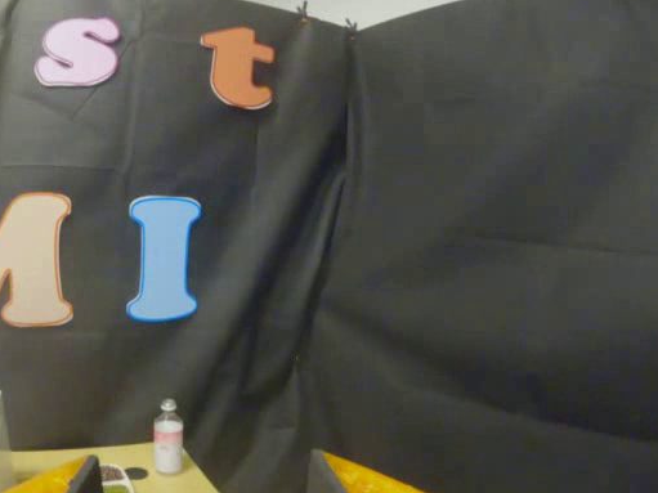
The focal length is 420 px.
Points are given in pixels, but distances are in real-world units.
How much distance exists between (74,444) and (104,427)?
3.72 inches

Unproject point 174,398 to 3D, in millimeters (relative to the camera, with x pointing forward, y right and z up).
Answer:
(865, -352, -413)

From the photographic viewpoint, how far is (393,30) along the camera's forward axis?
0.989m

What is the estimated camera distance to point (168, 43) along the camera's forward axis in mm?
866

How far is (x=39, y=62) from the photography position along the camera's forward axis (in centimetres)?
68.2

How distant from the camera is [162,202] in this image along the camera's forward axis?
2.839 ft

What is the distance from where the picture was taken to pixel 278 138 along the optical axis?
102.3cm

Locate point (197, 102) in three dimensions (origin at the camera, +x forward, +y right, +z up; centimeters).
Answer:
(90.8, -29.2, 40.4)

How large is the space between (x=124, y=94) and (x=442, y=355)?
0.954 metres

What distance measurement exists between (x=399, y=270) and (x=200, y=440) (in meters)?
0.706

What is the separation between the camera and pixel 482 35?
79.3 centimetres

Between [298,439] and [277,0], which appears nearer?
[298,439]

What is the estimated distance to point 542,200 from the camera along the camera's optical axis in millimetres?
702

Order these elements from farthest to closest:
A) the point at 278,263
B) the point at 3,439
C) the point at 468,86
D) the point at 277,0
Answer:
the point at 277,0 > the point at 278,263 > the point at 468,86 > the point at 3,439

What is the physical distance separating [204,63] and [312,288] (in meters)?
0.721

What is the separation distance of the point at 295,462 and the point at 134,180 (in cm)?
98.8

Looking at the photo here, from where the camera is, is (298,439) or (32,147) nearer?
(32,147)

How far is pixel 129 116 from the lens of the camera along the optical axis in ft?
2.676

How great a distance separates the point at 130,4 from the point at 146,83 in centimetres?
29.3

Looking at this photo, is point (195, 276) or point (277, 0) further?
point (277, 0)

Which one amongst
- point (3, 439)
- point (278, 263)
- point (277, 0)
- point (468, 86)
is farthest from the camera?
point (277, 0)

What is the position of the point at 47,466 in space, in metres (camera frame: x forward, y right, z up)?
(0.576, -0.543, -0.517)

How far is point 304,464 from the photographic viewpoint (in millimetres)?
1059
